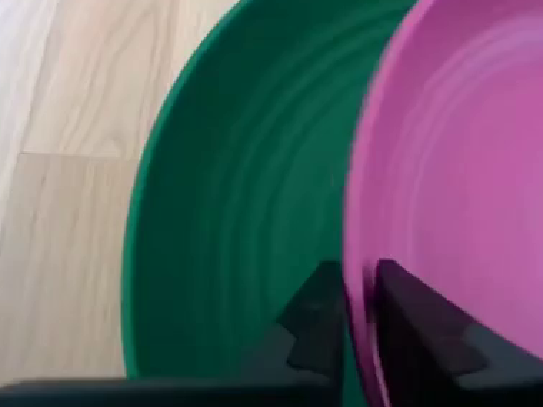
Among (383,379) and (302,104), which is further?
(302,104)

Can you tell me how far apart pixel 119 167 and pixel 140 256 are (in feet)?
0.170

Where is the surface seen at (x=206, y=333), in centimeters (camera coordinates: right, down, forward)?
(-1.7, 3.6, 12.7)

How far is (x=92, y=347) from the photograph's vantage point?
0.463ft

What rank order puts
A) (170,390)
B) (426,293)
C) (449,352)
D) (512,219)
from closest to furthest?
1. (170,390)
2. (449,352)
3. (426,293)
4. (512,219)

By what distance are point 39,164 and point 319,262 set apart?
0.322 ft

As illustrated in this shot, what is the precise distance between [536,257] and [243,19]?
11.0cm

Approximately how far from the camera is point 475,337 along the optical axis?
0.214ft

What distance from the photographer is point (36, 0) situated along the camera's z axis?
0.183m

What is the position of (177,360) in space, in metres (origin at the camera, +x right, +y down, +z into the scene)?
(-0.024, 0.040, 0.120)

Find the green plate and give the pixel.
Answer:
[225, 200]

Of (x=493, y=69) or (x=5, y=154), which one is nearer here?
(x=493, y=69)

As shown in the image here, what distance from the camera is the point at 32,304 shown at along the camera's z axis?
0.145m

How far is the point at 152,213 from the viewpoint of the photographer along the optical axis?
4.88 inches

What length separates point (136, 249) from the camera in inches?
4.67

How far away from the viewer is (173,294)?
12.4 centimetres

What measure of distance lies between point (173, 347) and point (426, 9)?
0.108 metres

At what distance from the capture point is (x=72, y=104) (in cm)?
16.8
